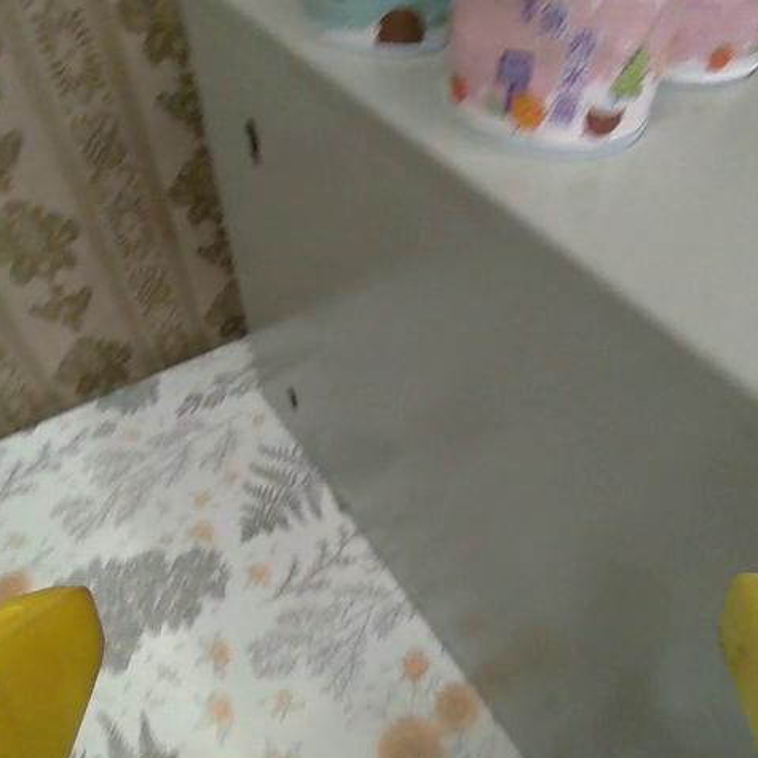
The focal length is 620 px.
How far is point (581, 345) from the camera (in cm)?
17.9
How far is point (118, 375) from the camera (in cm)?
58.8
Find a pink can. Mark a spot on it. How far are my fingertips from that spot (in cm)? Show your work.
Where the fingertips would meet: pixel (410, 611), depth: about 9.4 cm
Pink can: pixel (560, 75), depth: about 18.0 cm
Ahead = object depth - fingertip depth = 18.0 - 9.4 = 8.6 cm
Right of the fingertips: about 4.6 cm
Down from the fingertips: about -12.4 cm
Distance = sqrt(ahead^2 + right^2 + down^2) = sqrt(8.6^2 + 4.6^2 + (-12.4)^2) = 15.8 cm
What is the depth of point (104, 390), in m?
0.588
